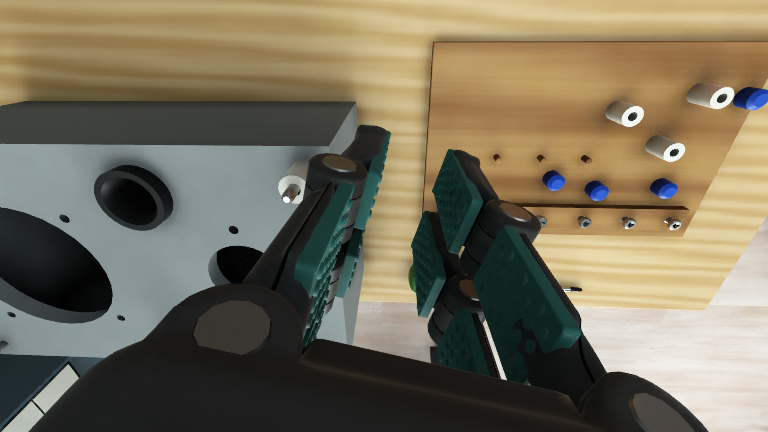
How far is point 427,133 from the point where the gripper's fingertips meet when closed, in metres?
0.188

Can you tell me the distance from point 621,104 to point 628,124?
1.8cm

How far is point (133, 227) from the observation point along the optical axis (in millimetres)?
203

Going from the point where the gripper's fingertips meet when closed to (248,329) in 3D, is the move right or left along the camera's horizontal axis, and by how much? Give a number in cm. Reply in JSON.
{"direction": "left", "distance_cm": 2.3}

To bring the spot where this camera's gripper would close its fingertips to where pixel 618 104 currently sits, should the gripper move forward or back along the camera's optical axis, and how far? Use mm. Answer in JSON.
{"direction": "forward", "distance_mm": 140}

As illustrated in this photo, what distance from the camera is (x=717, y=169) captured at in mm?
302

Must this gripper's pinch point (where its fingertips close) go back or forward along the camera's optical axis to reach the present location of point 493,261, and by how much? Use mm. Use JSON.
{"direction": "back", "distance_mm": 46}

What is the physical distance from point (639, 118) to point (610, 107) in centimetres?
2.4

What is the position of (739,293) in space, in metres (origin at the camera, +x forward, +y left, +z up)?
(1.410, -1.533, -0.334)

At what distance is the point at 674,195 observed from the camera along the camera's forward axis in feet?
1.037

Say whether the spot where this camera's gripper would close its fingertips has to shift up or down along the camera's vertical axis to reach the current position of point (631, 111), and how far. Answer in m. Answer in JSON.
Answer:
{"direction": "up", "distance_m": 0.081}

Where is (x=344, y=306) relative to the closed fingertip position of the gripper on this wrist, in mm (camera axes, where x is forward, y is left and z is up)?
(117, 37, -69)

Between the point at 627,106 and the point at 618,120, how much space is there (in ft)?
0.038

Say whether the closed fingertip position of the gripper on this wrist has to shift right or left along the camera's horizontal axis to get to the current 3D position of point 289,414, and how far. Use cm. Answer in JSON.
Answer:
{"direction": "left", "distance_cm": 1.6}

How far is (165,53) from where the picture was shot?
28.1 centimetres

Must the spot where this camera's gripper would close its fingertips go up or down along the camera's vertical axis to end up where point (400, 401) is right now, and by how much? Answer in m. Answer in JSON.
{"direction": "down", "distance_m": 0.021}

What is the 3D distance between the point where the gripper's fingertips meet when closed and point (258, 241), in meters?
0.125

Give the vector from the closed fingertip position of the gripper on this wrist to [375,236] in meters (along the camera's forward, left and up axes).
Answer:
(0.236, 0.016, -0.024)

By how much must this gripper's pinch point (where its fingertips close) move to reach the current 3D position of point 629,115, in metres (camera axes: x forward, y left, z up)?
(0.139, -0.194, 0.081)

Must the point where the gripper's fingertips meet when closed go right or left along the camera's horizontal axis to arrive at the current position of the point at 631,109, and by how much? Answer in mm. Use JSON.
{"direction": "right", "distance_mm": 187}
